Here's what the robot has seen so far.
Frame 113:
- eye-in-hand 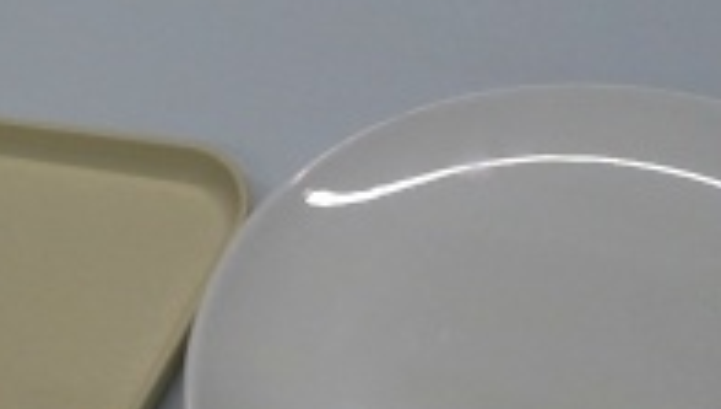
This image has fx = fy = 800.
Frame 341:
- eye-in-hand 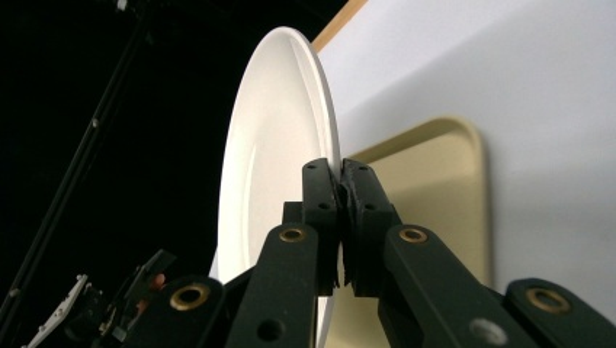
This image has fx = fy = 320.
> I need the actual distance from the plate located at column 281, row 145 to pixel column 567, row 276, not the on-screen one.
6 inches
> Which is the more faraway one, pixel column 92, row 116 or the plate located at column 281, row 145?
pixel column 92, row 116
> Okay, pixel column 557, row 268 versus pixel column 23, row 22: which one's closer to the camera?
pixel column 557, row 268
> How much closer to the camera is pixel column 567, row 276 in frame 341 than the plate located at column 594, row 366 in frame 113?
3 inches
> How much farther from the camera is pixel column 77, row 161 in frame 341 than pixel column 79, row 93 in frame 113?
34 inches
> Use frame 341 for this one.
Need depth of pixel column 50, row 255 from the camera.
45 inches
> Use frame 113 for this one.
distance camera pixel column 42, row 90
13 inches
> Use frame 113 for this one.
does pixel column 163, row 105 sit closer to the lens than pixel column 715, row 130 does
no
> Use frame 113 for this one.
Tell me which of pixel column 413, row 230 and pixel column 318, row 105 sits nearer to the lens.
pixel column 413, row 230
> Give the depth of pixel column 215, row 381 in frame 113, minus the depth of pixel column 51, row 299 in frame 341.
-37 inches
